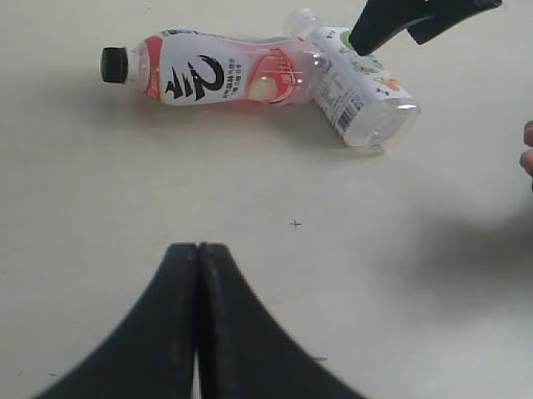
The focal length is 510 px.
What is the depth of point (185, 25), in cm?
57.7
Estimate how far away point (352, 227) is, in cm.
42.1
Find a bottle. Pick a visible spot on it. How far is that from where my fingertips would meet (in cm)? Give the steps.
Where the fingertips would meet: at (204, 281), depth ≈ 12.0 cm
Bottle: at (179, 66), depth ≈ 42.5 cm
Ahead = object depth - fingertip depth = 42.5 - 12.0 = 30.5 cm
Right of the fingertips ≈ -1.6 cm
Down from the fingertips ≈ -9.7 cm
Total distance = sqrt(ahead^2 + right^2 + down^2) = sqrt(30.5^2 + (-1.6)^2 + (-9.7)^2) = 32.0 cm
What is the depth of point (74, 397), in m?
0.061
